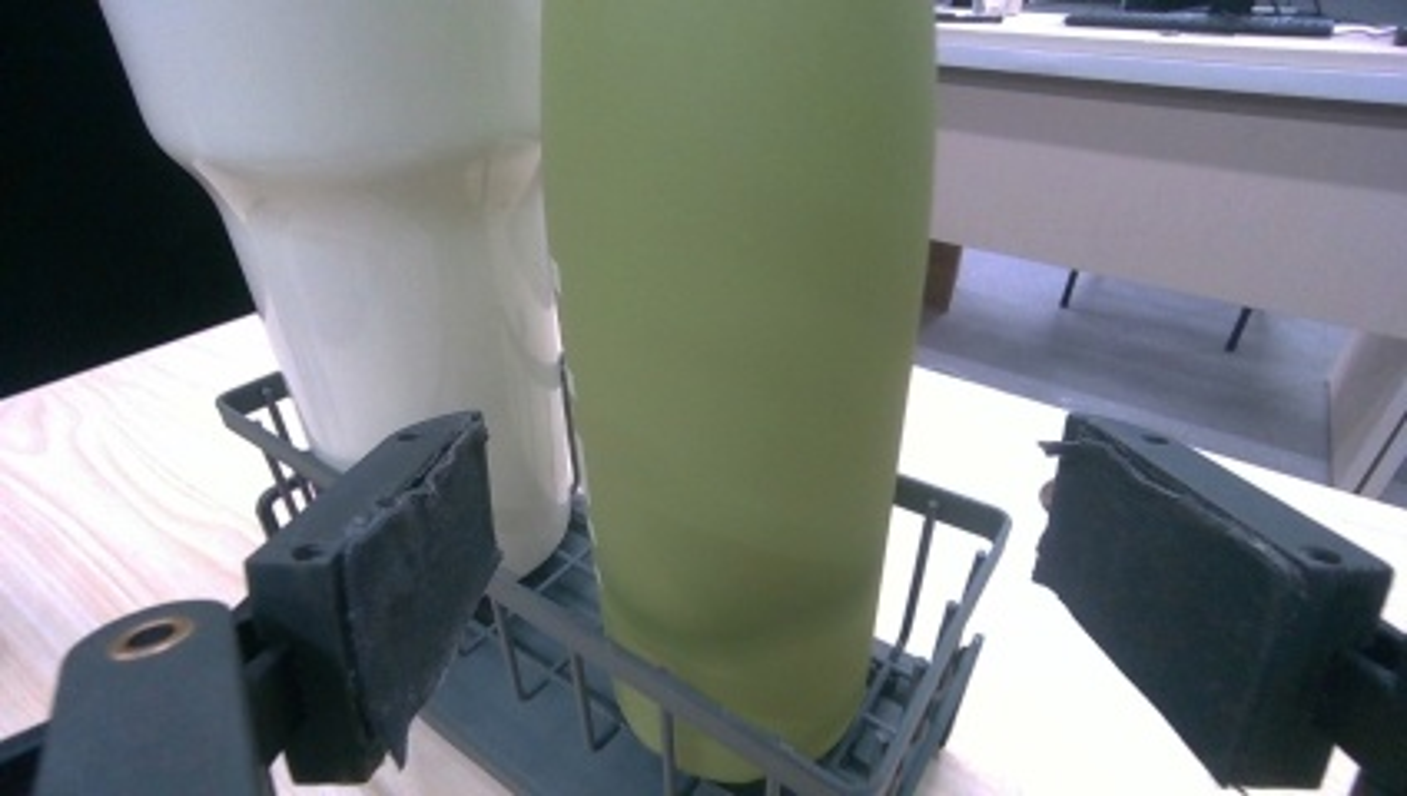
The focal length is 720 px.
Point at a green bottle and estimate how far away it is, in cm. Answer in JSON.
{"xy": [741, 107], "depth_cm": 9.6}
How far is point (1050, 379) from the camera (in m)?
1.774
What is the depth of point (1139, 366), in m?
1.833
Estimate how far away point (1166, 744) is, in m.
0.240
